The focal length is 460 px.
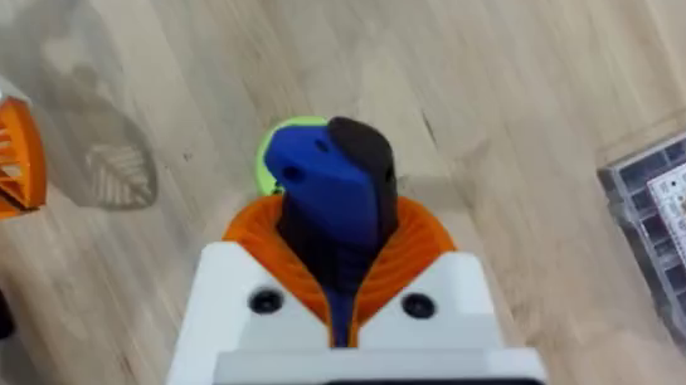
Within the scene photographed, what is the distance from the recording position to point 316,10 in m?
0.39

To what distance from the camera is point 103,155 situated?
38.9 cm

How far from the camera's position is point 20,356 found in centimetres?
39.6

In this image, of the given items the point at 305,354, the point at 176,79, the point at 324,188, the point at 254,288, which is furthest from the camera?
the point at 176,79

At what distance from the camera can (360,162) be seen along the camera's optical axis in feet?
0.50

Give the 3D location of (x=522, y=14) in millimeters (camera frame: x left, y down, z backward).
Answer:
(-159, -158, -407)

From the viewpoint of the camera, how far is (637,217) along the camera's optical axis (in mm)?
392

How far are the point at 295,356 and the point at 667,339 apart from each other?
17.96 inches

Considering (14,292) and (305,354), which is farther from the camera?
(14,292)

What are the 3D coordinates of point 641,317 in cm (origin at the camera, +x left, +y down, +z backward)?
(-27.0, 11.4, -43.1)

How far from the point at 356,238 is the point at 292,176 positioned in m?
0.03

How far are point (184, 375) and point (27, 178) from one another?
17.4 cm

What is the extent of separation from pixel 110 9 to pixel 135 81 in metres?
0.07

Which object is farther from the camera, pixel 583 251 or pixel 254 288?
pixel 583 251

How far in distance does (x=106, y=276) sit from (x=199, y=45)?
216 mm

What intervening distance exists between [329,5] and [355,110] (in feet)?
0.31

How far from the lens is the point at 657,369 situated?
436 millimetres

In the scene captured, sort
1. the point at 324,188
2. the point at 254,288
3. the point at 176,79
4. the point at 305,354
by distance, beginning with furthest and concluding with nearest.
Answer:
1. the point at 176,79
2. the point at 324,188
3. the point at 254,288
4. the point at 305,354

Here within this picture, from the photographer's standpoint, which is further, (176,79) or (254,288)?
(176,79)

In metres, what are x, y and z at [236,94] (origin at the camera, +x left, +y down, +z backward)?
(0.093, -0.085, -0.394)

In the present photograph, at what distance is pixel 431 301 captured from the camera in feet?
0.43

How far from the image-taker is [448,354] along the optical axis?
0.11 metres

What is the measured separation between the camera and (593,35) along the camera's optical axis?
413mm
